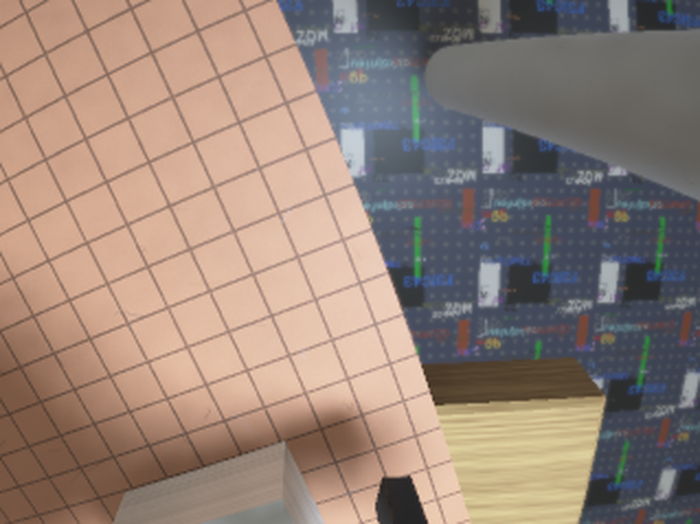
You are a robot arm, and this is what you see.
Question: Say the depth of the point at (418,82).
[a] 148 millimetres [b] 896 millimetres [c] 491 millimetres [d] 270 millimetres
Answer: b

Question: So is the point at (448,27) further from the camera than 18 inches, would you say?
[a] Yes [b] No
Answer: a

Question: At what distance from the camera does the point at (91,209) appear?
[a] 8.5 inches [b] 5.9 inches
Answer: b

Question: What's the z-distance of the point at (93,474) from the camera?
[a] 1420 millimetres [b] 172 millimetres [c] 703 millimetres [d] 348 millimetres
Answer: b

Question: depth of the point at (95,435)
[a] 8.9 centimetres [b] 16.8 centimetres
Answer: b

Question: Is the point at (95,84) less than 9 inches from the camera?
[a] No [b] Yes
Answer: b

